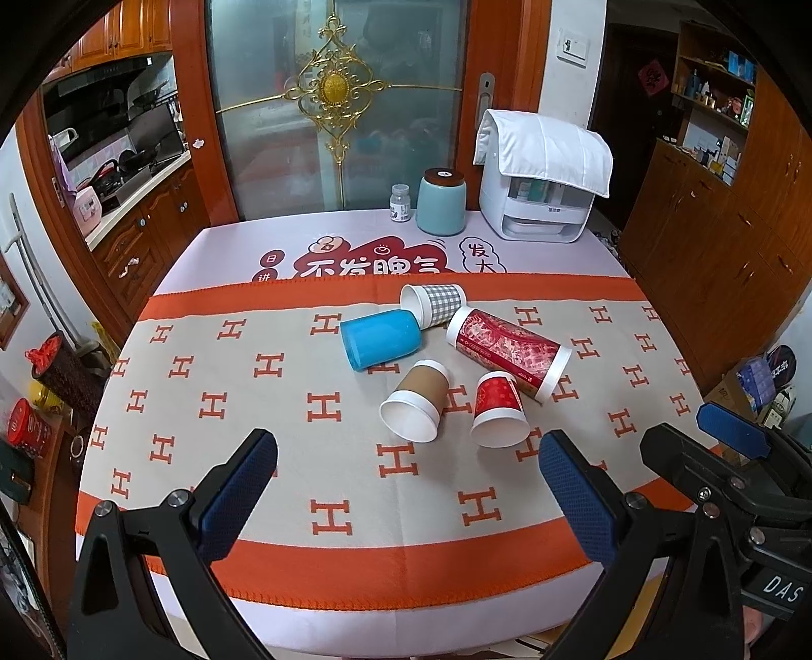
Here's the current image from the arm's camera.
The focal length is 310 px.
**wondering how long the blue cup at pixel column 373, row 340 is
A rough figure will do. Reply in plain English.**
It measures roughly 4 inches.

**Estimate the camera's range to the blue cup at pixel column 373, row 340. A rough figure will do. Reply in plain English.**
The camera is 17 inches from the blue cup at pixel column 373, row 340.

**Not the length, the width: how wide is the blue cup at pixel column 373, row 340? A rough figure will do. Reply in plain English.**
Looks like 3 inches.

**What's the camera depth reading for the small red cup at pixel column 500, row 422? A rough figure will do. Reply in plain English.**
I'd estimate 14 inches.

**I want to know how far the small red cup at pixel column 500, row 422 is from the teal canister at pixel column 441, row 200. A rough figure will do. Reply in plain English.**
Roughly 19 inches.

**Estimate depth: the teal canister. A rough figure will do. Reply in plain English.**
Roughly 25 inches.

